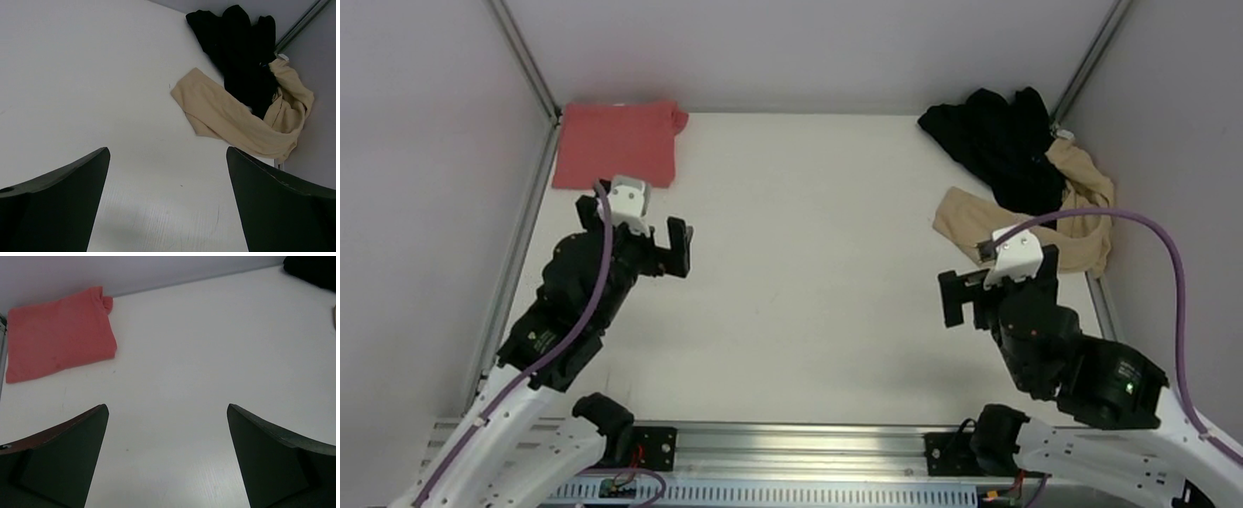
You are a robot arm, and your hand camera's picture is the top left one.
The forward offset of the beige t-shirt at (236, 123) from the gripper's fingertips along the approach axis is 23.8 cm.
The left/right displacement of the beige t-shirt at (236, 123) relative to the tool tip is 16.3 cm to the right.
